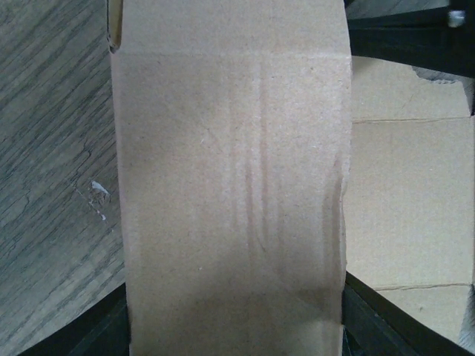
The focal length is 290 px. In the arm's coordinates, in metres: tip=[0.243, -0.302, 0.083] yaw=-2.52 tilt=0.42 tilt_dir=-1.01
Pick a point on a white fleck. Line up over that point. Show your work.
White fleck: pixel (96, 185)
Going straight down, the gripper lands at: (242, 286)
Gap right in the image: about -0.082 m
Gap up in the image: about 0.032 m
Image right, in the arm's axes = (cos(yaw), sin(yaw)) = (cos(-2.52), sin(-2.52)) = (-0.813, -0.582)
Image up, in the arm's axes = (-sin(yaw), cos(yaw)) = (0.582, -0.813)
Move = gap right * image right + gap up * image up = -0.082 * (-0.813, -0.582) + 0.032 * (0.582, -0.813) = (0.085, 0.022) m
Goal = tip + move = (0.243, -0.302) + (0.085, 0.022) = (0.328, -0.280) m
Distance to move = sqrt(0.085^2 + 0.022^2) = 0.088 m
Lined up before moving (within 0.02 m)? 0.088 >= 0.02, so no
